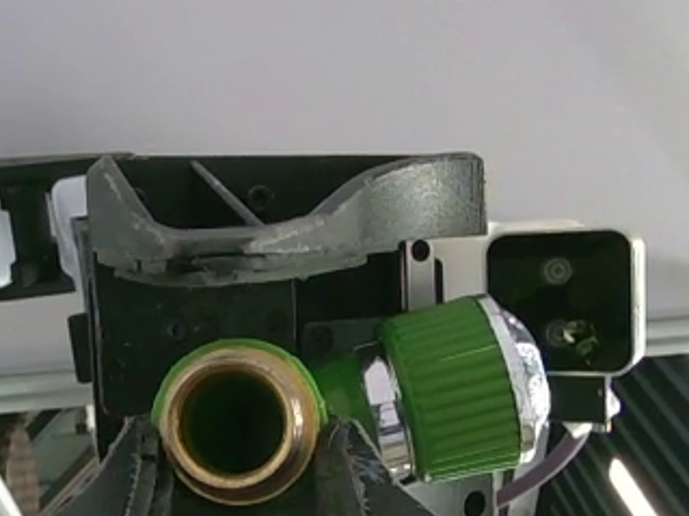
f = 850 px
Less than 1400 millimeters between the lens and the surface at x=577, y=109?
Yes

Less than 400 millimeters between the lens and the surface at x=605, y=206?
No

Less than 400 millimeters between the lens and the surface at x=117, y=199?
Yes

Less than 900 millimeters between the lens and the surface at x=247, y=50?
Yes

